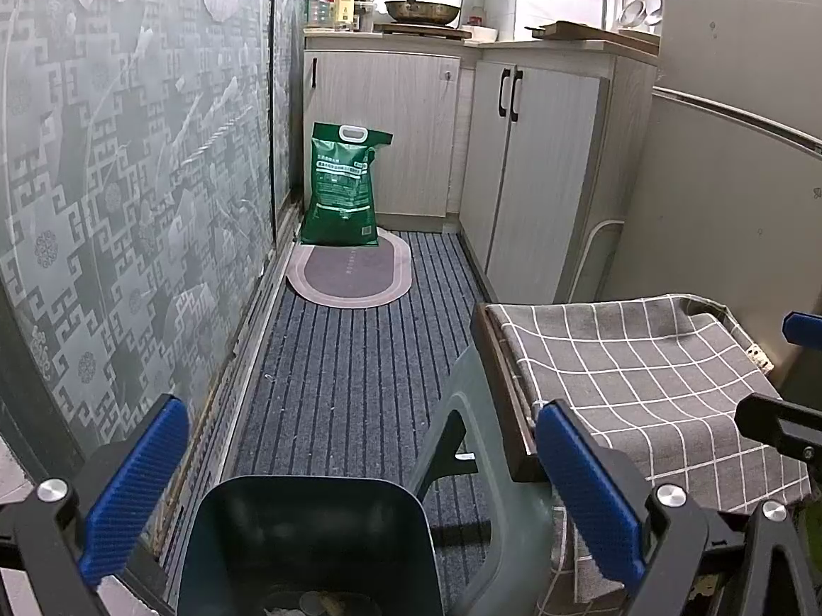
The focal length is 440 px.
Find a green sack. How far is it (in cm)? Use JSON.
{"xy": [340, 215], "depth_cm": 147.6}
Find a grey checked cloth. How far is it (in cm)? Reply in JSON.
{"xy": [655, 376], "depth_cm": 30.8}
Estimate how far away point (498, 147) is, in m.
1.151
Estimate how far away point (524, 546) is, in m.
0.232
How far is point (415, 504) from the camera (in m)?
0.383
